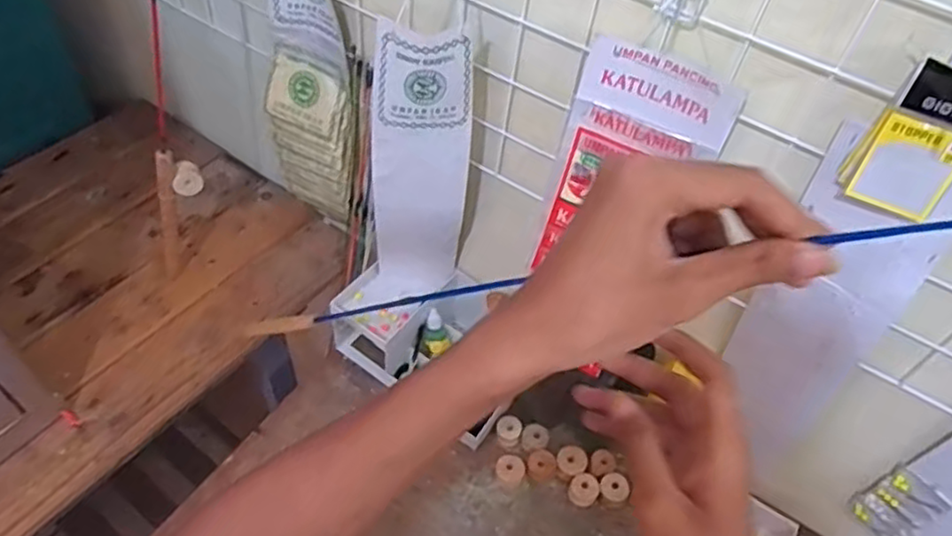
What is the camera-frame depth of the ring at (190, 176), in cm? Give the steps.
Edges: (187, 160), (187, 197)
True size across the line of sight: about 4.1 cm
Size in pixels = 197 - 160 = 37 px
Focal length: about 680 px
Distance from the camera = focal length * true size / size in pixels = 680 * 4.1 / 37 = 75.4 cm
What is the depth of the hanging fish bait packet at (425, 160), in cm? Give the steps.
Edges: (419, 33), (412, 295)
True size across the line of sight: about 26.6 cm
Size in pixels = sqrt((419 - 412)^2 + (295 - 33)^2) = 262 px
Distance from the camera = focal length * true size / size in pixels = 680 * 26.6 / 262 = 69.0 cm
